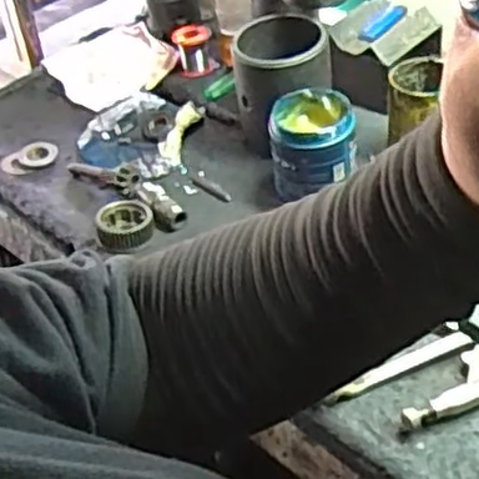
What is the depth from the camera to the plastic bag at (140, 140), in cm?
108.2
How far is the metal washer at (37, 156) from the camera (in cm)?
109.7
